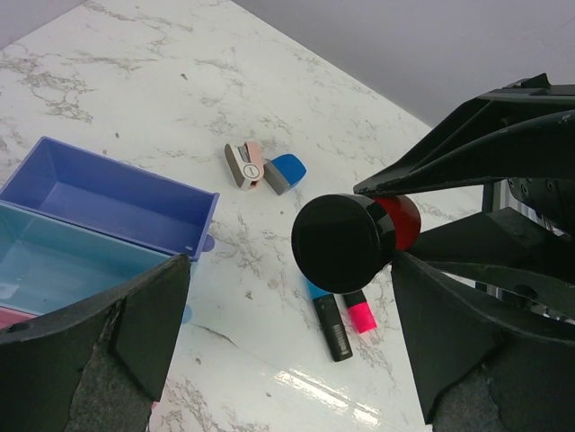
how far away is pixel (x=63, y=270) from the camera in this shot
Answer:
about 0.334m
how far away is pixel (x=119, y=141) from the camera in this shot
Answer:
about 0.421m
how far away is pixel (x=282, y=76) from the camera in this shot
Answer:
about 0.580m
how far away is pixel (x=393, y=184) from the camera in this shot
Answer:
about 0.174m
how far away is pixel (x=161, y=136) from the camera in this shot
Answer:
about 0.445m
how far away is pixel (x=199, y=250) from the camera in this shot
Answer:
about 0.315m
